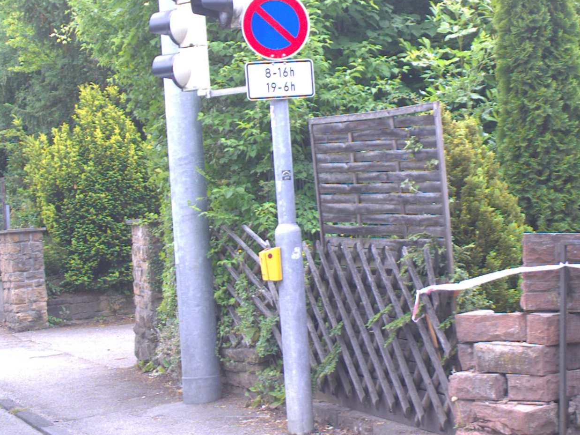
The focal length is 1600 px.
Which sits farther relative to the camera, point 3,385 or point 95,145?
point 95,145

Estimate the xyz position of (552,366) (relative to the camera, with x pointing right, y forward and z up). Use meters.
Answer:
(1.29, 7.91, -0.73)

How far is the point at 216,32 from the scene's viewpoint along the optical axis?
1190 cm

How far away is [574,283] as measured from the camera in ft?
26.1

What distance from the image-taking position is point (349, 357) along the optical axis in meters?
9.76

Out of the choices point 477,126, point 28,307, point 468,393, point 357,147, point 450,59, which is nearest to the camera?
point 468,393

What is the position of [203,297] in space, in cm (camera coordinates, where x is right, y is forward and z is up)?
(-60, 1126, -56)

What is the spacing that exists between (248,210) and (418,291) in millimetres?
2839

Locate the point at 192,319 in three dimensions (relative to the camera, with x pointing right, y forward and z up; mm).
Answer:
(-685, 11282, -709)

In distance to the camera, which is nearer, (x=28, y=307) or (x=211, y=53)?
(x=211, y=53)

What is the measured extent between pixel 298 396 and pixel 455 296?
232cm

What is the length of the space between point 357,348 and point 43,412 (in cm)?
336

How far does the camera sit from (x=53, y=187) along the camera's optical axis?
832 inches

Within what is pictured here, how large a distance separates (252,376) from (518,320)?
8.57 feet

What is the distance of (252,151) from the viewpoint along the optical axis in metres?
11.2

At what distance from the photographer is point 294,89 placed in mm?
9626

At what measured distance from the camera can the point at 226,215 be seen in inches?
442

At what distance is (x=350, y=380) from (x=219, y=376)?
164cm

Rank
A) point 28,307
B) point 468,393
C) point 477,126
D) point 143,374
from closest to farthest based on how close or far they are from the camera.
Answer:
point 468,393 < point 477,126 < point 143,374 < point 28,307

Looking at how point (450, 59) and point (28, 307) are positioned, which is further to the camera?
point (28, 307)

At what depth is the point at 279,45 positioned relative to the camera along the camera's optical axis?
959 cm

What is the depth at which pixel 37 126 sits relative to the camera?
84.1 feet

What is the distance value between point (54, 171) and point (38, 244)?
128 cm
